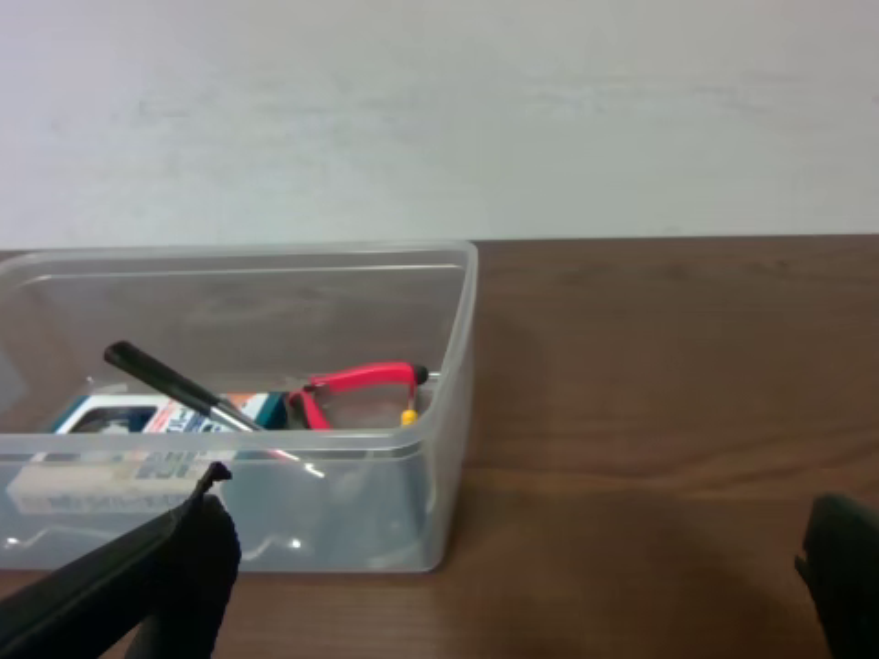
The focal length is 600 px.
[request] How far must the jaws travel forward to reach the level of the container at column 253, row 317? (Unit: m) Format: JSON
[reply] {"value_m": 0.302}
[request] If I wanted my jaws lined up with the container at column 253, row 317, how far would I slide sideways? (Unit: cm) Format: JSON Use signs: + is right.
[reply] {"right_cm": -18.2}
